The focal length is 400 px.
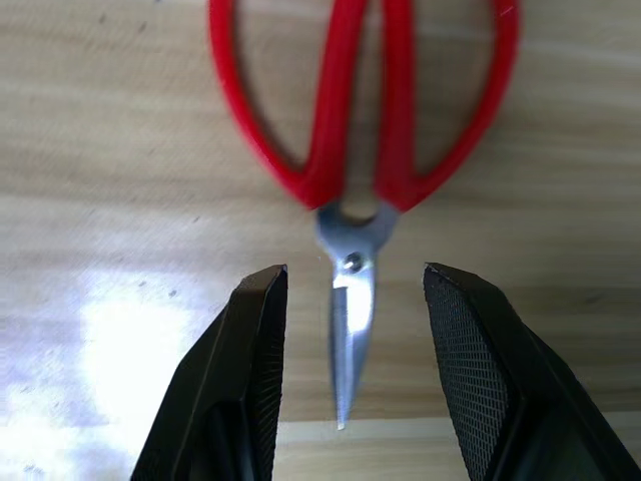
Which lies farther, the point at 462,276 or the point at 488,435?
the point at 462,276

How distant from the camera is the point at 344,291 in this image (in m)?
0.133

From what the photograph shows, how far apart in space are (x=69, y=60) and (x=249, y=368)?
0.101 meters

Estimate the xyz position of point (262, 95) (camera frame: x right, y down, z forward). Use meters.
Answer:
(-0.017, -0.044, 0.118)

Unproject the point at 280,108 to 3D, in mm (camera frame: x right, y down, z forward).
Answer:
(-11, -41, 120)

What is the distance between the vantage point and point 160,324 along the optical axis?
13.3 centimetres

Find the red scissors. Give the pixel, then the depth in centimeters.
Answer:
(397,134), 12.5 centimeters

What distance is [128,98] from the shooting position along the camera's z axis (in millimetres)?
112

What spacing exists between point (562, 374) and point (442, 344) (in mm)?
32

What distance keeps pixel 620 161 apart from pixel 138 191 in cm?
16.7

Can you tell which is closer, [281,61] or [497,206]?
[281,61]

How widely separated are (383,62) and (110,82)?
8.0 centimetres

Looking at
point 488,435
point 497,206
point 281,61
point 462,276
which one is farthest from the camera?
point 497,206

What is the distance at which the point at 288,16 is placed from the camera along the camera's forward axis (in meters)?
0.113

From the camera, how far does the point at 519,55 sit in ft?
0.414

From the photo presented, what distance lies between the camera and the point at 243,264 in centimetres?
13.0

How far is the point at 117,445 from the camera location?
14.0 cm

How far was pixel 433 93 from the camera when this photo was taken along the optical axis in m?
0.126
